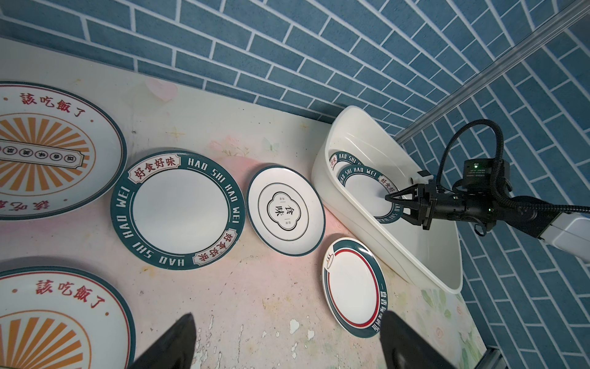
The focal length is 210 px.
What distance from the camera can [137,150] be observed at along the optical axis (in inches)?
12.64

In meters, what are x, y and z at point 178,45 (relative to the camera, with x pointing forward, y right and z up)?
(0.372, -0.198, 0.256)

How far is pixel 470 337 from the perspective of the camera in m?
0.59

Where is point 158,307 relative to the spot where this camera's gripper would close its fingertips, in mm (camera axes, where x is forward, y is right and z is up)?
(166, -165, -79)

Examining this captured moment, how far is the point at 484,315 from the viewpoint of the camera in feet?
2.16

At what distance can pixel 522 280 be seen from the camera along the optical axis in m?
0.59

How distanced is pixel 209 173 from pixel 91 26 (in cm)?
27.3

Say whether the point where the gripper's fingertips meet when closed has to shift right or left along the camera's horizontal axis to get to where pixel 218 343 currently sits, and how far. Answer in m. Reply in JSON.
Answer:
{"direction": "left", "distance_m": 0.095}

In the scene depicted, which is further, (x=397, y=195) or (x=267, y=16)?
(x=397, y=195)

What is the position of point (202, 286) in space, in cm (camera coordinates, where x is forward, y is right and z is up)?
(29.5, -12.2, -11.9)

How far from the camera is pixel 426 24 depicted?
442 millimetres

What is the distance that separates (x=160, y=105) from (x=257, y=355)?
416 millimetres

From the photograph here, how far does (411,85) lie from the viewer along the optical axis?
23.49 inches

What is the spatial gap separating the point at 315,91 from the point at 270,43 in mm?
172

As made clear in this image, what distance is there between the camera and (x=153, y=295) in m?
0.26

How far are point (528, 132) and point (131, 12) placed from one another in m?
0.94

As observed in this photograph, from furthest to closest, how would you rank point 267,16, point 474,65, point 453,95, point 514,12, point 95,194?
point 453,95, point 474,65, point 514,12, point 267,16, point 95,194

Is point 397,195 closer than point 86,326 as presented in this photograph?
No

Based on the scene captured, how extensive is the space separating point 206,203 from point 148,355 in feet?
0.94

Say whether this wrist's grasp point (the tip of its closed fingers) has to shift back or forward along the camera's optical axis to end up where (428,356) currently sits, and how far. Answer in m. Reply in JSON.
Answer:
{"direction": "back", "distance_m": 0.027}

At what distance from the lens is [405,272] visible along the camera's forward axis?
488mm

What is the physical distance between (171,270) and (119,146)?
18.7 cm

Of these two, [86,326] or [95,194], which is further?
[95,194]

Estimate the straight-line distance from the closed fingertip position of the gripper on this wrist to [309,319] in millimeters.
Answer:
304

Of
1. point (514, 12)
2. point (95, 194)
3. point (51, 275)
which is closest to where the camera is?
point (51, 275)

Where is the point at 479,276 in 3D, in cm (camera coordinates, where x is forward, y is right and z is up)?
(66.5, 61.7, -23.8)

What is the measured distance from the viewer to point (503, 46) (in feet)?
1.80
